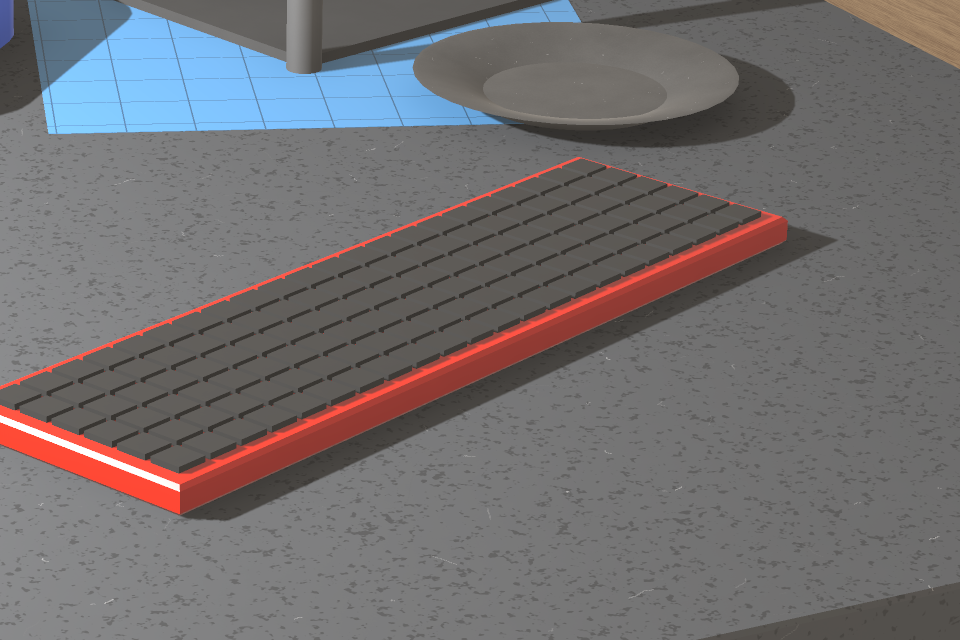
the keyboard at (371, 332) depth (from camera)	1.70 m
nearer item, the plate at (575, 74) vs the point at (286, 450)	The point at (286, 450)
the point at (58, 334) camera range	1.73 m
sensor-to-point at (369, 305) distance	1.73 m
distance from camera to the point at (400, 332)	1.70 m
